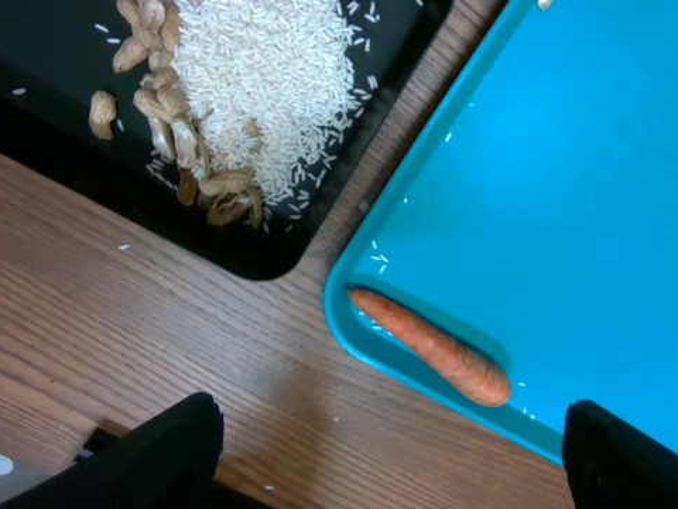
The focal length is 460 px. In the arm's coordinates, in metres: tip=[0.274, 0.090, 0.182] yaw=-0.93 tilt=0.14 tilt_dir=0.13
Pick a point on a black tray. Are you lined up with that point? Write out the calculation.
Black tray: pixel (45, 54)
Spot straight below the gripper: (373, 210)
Offset right in the picture ≈ -0.168 m
Offset up in the picture ≈ 0.082 m
Picture right, in the arm's axes = (cos(yaw), sin(yaw)) = (cos(-0.93), sin(-0.93)) = (0.598, -0.802)
Picture up, in the arm's axes = (-sin(yaw), cos(yaw)) = (0.802, 0.598)
Move = offset right × picture right + offset up × picture up = -0.168 × (0.598, -0.802) + 0.082 × (0.802, 0.598) = (-0.035, 0.184) m
New position = tip + move = (0.274, 0.090) + (-0.035, 0.184) = (0.239, 0.274) m
Length of the move = √((-0.035)² + 0.184²) = 0.187 m
Lined up (within 0.02 m)? 0.187 ≥ 0.02, so no
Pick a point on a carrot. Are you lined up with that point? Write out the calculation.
Carrot: pixel (464, 366)
Spot straight below the gripper: (373, 210)
Offset right in the picture ≈ 0.056 m
Offset up in the picture ≈ -0.098 m
Picture right, in the arm's axes = (cos(yaw), sin(yaw)) = (cos(-0.93), sin(-0.93)) = (0.598, -0.802)
Picture up, in the arm's axes = (-sin(yaw), cos(yaw)) = (0.802, 0.598)
Move = offset right × picture right + offset up × picture up = 0.056 × (0.598, -0.802) + (-0.098) × (0.802, 0.598) = (-0.045, -0.104) m
New position = tip + move = (0.274, 0.090) + (-0.045, -0.104) = (0.229, -0.014) m
Length of the move = √((-0.045)² + (-0.104)²) = 0.113 m
Lined up (within 0.02 m)? 0.113 ≥ 0.02, so no
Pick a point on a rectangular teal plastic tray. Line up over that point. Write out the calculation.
Rectangular teal plastic tray: pixel (605, 225)
Spot straight below the gripper: (373, 210)
Offset right in the picture ≈ 0.145 m
Offset up in the picture ≈ -0.012 m
Picture right, in the arm's axes = (cos(yaw), sin(yaw)) = (cos(-0.93), sin(-0.93)) = (0.598, -0.802)
Picture up, in the arm's axes = (-sin(yaw), cos(yaw)) = (0.802, 0.598)
Move = offset right × picture right + offset up × picture up = 0.145 × (0.598, -0.802) + (-0.012) × (0.802, 0.598) = (0.077, -0.123) m
New position = tip + move = (0.274, 0.090) + (0.077, -0.123) = (0.351, -0.033) m
Length of the move = √(0.077² + (-0.123)²) = 0.145 m
Lined up to begin with (within 0.02 m)? 0.145 ≥ 0.02, so no
